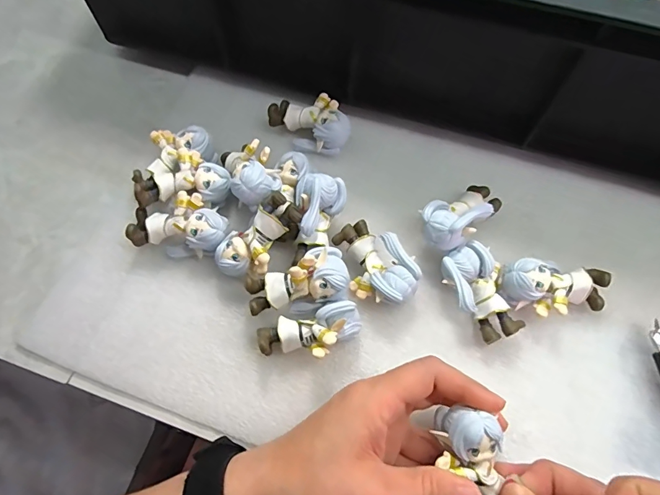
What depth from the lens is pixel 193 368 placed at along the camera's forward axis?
0.869ft

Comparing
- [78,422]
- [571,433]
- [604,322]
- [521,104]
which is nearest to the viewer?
[571,433]

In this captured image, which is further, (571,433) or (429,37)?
(429,37)

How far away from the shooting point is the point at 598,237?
0.299 meters

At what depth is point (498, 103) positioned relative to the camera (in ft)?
1.034

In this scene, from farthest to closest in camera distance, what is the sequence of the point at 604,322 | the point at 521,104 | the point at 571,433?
the point at 521,104 > the point at 604,322 > the point at 571,433

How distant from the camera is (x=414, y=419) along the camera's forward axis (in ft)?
0.770

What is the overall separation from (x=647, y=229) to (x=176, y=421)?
34.0cm

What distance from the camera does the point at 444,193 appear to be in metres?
0.324

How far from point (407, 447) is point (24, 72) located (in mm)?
427

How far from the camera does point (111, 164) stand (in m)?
0.329

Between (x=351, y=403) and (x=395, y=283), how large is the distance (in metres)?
0.083

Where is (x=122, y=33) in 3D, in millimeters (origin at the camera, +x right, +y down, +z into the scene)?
(-175, -181, 356)

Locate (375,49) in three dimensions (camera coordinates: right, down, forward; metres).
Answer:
(0.032, -0.140, 0.299)

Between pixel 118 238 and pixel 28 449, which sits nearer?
pixel 118 238

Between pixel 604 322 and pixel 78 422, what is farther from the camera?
pixel 78 422

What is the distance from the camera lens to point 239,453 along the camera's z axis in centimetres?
22.2

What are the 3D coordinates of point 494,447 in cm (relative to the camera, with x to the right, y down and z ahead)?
(8.2, 9.9, 20.9)

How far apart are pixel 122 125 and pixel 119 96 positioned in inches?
1.17

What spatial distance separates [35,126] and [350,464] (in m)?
0.355

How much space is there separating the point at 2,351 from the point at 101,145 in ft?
0.545

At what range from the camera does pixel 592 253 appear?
295mm

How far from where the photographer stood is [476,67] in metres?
0.298
